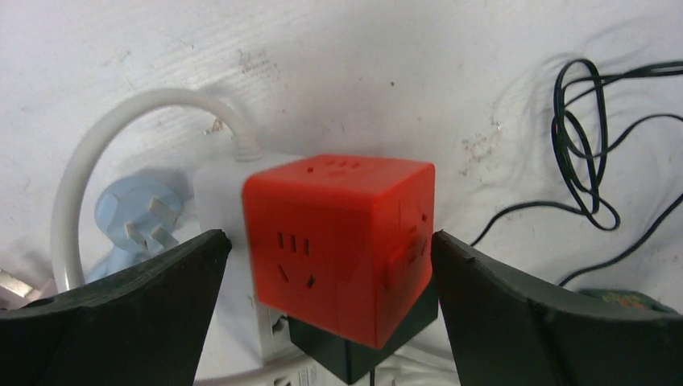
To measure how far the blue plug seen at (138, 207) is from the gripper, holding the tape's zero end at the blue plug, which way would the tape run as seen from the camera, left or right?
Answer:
right
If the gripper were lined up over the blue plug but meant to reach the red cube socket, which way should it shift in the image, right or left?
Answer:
right
